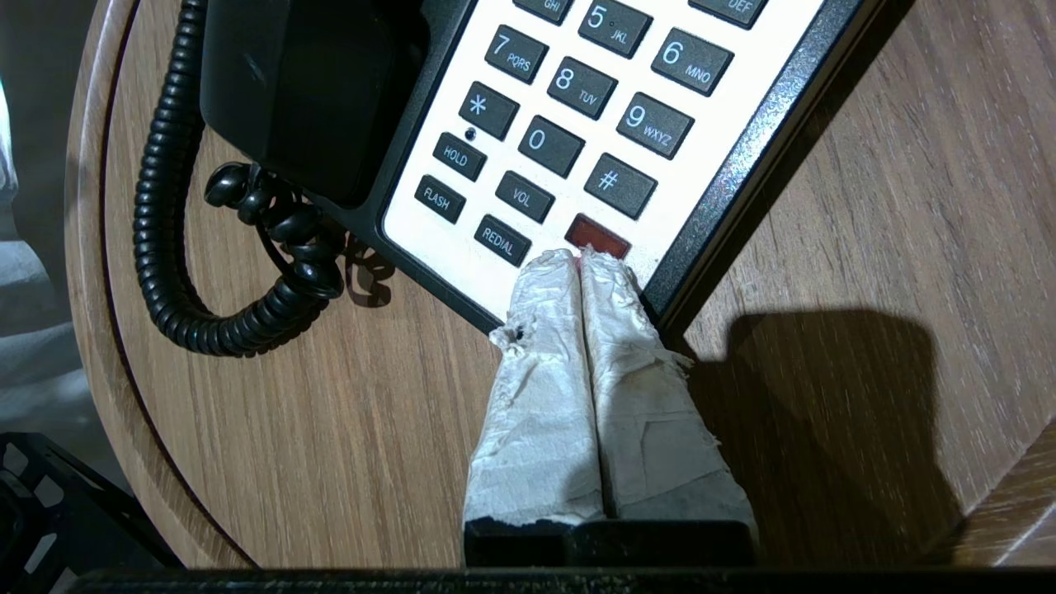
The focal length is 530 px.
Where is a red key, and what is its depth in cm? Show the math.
Location: (598, 234)
Opposite edges: (570, 225), (624, 256)
Apparent size = √((624 − 570)² + (256 − 225)²) = 62 px
Actual size ≈ 1.5 cm
Distance from the camera = focal length × actual size / apparent size = 530 × 1.5 / 62 = 12.8 cm
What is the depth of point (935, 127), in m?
0.134
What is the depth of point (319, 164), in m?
0.143
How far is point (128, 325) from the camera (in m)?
0.235
